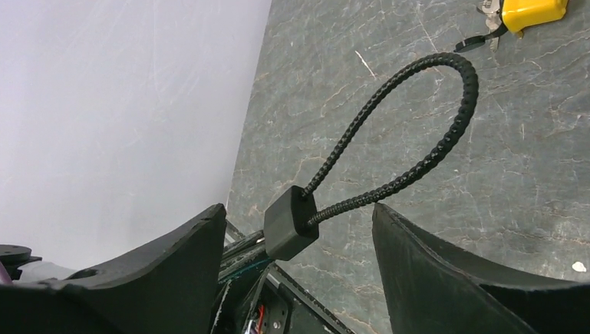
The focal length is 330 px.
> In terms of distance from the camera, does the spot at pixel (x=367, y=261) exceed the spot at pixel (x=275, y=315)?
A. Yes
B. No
B. No
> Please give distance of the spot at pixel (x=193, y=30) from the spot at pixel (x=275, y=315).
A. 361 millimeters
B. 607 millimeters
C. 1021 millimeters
B. 607 millimeters
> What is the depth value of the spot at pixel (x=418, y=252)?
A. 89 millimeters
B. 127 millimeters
A. 89 millimeters
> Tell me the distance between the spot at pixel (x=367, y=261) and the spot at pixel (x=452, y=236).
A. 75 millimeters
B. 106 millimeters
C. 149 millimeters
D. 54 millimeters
B. 106 millimeters
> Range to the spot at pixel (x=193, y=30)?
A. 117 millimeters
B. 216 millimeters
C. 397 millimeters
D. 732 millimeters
D. 732 millimeters
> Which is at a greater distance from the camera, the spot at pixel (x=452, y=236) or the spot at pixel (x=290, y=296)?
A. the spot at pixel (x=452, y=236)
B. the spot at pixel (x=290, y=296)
B. the spot at pixel (x=290, y=296)
